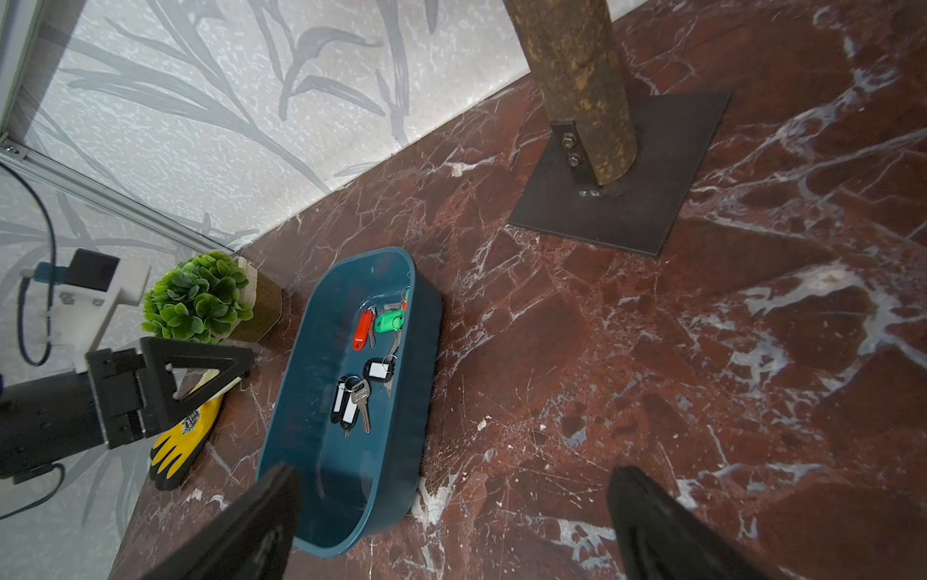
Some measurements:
**Question:** would 6 in of forward travel leave the gripper short of the green tag near (391, 321)
(Y/N)
**Answer:** Y

**Question:** How far is the green tag near (391, 321) displaced sideways from the gripper fingers, in inches? Roughly is fine.
**Answer:** 3 in left, approximately.

